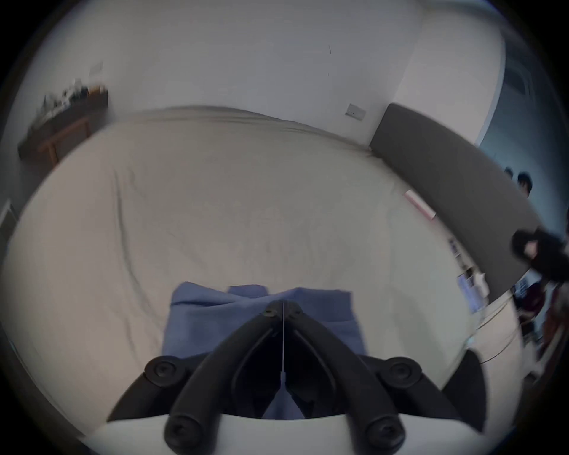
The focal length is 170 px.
What is the depth value of the spot at 229,340? Roughly is fine. Tell me briefly.
Answer: Maybe 6 cm.
Give me the range from the camera to the spot at 218,316. Roughly is fine. Answer in a sentence.
Answer: I'd say 17 cm.
Has the spot at 403,266 got more than 60 cm of space between it and the camera? Return a boolean.
Answer: False
what depth is the spot at 281,234 at
Roughly is fine. Tell me briefly.
Answer: 32 cm, roughly.
Depth of the spot at 218,224 from the viewer? Roughly is fine. Tell me briefly.
Answer: Estimated at 29 cm.
depth of the spot at 164,345
Roughly is fine. Answer in a sentence.
Answer: It's about 13 cm away.
From this vantage point, how far off is the spot at 226,246? Roughly is fine. Answer in a sentence.
Answer: It's roughly 27 cm from the lens.
